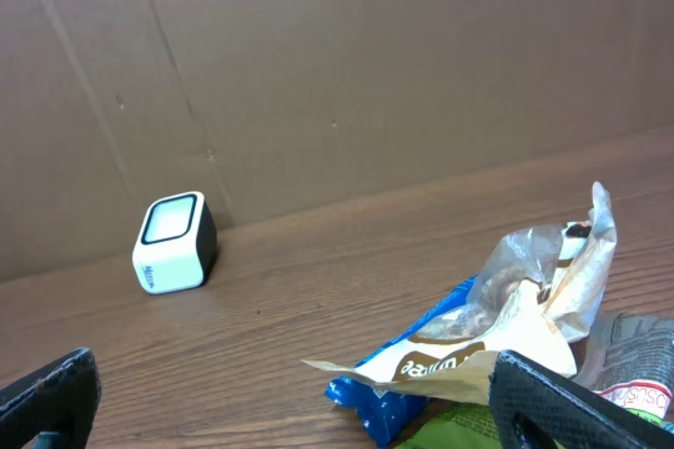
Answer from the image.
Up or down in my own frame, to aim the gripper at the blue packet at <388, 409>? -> The gripper should go down.
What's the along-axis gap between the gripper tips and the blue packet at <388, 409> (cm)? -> The blue packet at <388, 409> is 10.9 centimetres ahead.
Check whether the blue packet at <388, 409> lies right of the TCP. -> Yep
